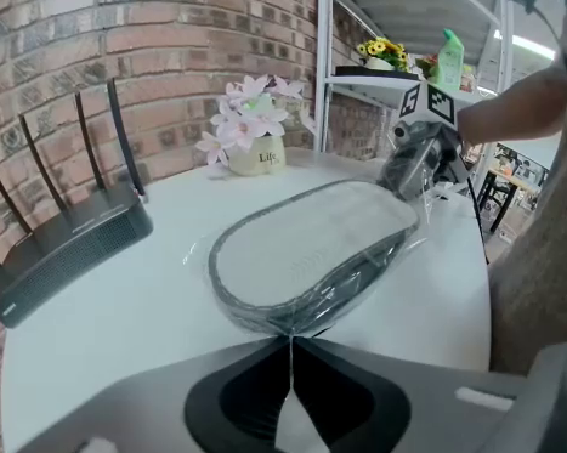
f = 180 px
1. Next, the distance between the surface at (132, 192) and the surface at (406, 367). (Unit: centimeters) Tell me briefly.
Looks like 33 cm.
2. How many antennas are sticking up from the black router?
Four
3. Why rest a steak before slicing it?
Resting lets the juices settle so less runs out when you cut it.
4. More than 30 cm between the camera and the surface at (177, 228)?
No
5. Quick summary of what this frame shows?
A wide-angle gripper view of a white table by a brick wall, with a plastic-wrapped oval item held at one end by another gripper, plus a router and a pot of fake-looking flowers.
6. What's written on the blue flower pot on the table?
The pot is actually cream or pale yellow, and it says "Life".
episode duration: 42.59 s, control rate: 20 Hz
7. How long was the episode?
42.59 s
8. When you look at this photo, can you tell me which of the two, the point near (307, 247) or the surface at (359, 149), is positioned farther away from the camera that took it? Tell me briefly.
The surface at (359, 149) is deeper.
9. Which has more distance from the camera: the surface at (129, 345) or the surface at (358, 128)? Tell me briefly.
It would be the surface at (358, 128).
